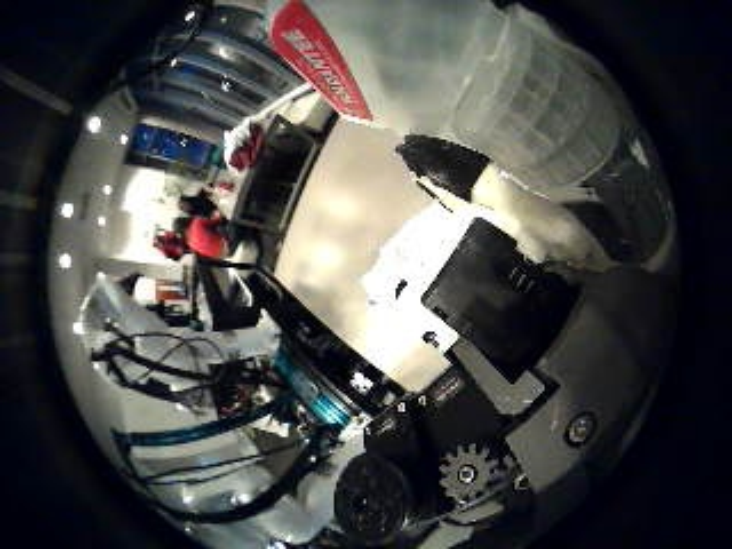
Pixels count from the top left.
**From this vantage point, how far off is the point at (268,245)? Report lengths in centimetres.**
186.7 cm.

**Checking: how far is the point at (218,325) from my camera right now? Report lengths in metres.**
0.566 m.

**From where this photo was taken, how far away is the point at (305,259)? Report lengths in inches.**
21.4 in.

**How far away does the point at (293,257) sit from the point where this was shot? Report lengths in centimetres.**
57.6 cm.

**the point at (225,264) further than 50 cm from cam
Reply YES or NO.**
YES.

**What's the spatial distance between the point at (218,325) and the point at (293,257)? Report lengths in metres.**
0.457 m.

